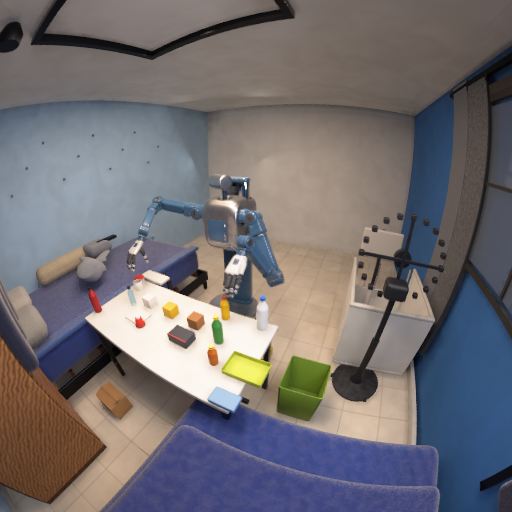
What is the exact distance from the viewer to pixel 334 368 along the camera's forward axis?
181.8 cm

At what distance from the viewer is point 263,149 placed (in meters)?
3.948

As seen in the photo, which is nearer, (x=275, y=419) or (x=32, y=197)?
(x=275, y=419)

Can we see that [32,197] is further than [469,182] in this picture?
Yes

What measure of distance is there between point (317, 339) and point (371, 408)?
92.9 centimetres

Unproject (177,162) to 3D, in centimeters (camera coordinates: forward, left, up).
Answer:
(371.0, 143.1, 170.4)

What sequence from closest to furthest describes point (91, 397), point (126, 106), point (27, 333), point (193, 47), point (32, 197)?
point (27, 333) → point (193, 47) → point (91, 397) → point (32, 197) → point (126, 106)

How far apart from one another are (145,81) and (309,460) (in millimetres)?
3457

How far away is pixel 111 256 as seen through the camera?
248.9 cm

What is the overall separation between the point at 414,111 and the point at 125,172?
4456mm

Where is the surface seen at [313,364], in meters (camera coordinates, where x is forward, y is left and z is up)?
(1.459, -0.413, -0.779)

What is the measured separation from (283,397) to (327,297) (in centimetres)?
175.6

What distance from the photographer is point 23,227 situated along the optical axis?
1.544 meters

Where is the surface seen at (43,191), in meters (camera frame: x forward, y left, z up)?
(1.701, 2.441, 0.741)

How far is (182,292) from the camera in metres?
2.480

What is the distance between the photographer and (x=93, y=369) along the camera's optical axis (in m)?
1.410

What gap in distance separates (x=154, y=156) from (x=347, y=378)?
395.3cm

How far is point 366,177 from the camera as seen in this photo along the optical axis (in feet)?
11.119

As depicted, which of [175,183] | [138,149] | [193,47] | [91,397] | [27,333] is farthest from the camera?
[175,183]

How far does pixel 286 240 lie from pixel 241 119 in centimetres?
260.3

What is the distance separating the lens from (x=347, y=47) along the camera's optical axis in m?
1.122

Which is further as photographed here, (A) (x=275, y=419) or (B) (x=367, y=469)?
(A) (x=275, y=419)

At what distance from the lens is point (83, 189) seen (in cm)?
221.8
